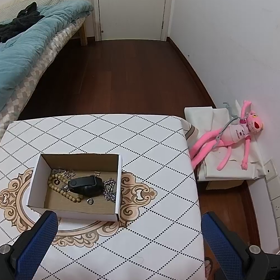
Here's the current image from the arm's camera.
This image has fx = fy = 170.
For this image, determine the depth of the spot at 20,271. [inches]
Close to 1.8 in.

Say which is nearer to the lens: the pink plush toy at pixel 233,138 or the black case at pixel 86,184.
The black case is closest.

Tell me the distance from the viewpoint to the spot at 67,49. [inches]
71.3 in, roughly.

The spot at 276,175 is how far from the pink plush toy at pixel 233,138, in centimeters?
~27.3 cm

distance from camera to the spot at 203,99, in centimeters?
Roughly 132.4 cm.

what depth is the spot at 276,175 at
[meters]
Maybe 0.572 m.

